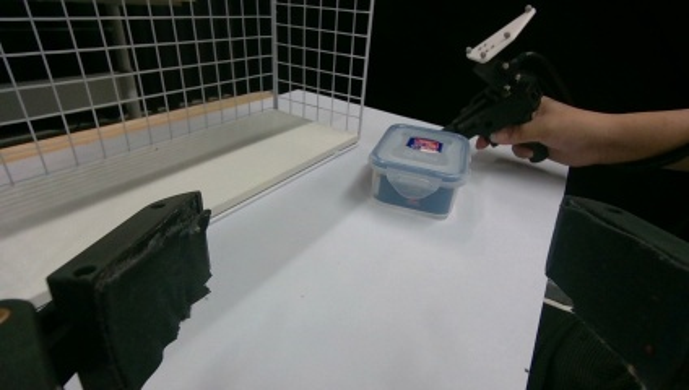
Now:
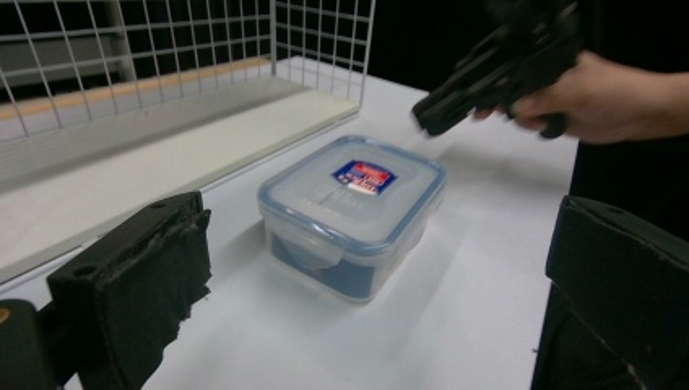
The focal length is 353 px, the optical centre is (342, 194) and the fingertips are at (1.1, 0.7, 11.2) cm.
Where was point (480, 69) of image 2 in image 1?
[472, 113]
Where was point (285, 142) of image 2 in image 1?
[287, 173]
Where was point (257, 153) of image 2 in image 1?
[262, 185]
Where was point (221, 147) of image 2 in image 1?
[228, 179]
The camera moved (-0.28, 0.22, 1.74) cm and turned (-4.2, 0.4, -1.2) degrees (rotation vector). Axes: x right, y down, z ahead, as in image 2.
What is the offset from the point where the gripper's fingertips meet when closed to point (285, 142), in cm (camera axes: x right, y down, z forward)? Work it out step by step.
In image 1: (287, 173)
Lens distortion: small
Without the rotation = (287, 173) rotated by (4.2, -0.4, 1.2) degrees = (285, 146)
Disparity in y = 146 - 142 = 4 px, too small to triangulate
Depth: about 35.8 cm
Right of the camera = (x - centre x) * depth / focal length = (285 - 342) * 35.8 / 353 = -5.8 cm
Down from the camera = (y - centre y) * depth / focal length = (142 - 194) * 35.8 / 353 = -5.3 cm
Offset = (right, down, depth) - fingertips = (-5.8, -5.3, 35.8) - (1.1, 0.7, 11.2) = (-6.9, -6.0, 24.6) cm
Between the fingers? no
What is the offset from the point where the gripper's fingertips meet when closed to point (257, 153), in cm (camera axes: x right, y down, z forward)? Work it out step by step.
In image 1: (262, 185)
Lens distortion: small
Without the rotation = (262, 185) rotated by (4.2, -0.4, 1.2) degrees = (259, 157)
Disparity in y = 157 - 153 = 4 px, too small to triangulate
Depth: about 33.0 cm
Right of the camera = (x - centre x) * depth / focal length = (257 - 342) * 33.0 / 353 = -7.9 cm
Down from the camera = (y - centre y) * depth / focal length = (153 - 194) * 33.0 / 353 = -3.8 cm
Offset = (right, down, depth) - fingertips = (-7.9, -3.8, 33.0) - (1.1, 0.7, 11.2) = (-9.0, -4.5, 21.8) cm
Between the fingers? no
